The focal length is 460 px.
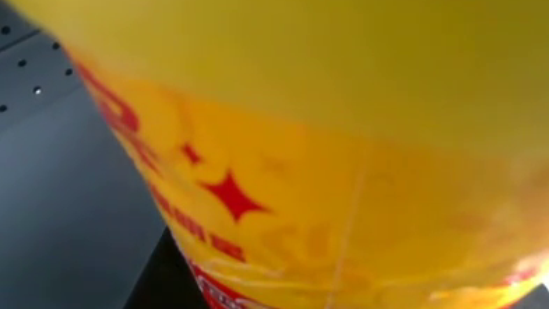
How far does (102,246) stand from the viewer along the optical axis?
26.7 centimetres

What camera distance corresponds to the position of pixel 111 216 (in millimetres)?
279

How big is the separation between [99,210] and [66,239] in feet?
0.082

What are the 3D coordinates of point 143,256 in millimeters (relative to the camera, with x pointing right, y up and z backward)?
(-75, -59, -263)

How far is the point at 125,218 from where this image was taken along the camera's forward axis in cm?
27.8

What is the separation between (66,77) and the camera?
32.3 centimetres

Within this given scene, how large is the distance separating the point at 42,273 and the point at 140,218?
2.36 inches

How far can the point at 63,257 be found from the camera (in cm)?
26.2

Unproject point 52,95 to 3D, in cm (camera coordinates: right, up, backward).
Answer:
(-15.4, 4.1, -32.1)

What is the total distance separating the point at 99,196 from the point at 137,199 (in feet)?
0.077

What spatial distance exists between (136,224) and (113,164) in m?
0.048

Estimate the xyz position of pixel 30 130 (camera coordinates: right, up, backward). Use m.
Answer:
(-0.164, 0.016, -0.309)

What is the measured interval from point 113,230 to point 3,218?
6.6 centimetres

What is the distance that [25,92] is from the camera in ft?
1.005

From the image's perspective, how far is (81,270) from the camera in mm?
258

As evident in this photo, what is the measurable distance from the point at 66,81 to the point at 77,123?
33mm

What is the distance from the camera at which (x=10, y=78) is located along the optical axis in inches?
11.55

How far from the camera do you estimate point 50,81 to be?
0.315 metres
